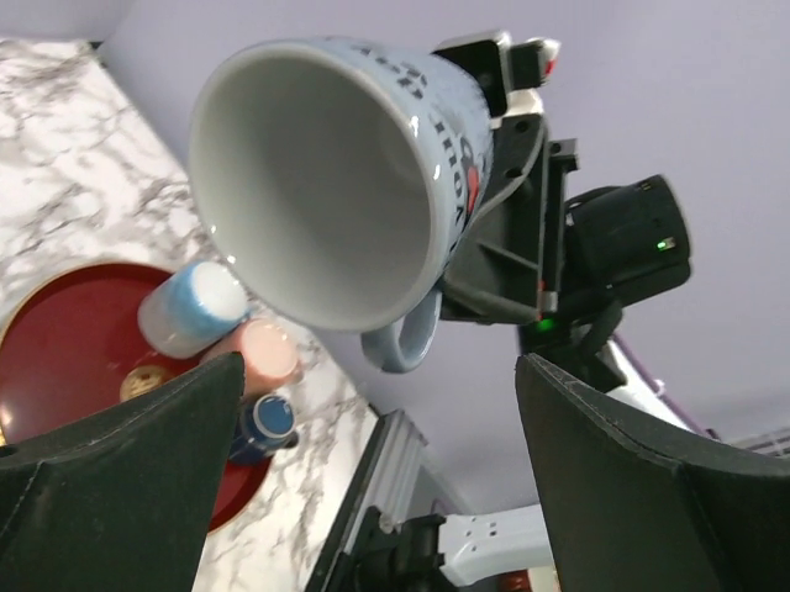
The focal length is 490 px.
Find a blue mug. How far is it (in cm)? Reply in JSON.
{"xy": [341, 154], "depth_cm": 15.0}
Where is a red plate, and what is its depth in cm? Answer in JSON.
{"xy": [75, 354], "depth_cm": 46.1}
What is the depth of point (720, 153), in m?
0.571
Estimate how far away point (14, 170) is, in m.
0.497
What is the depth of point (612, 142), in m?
0.597
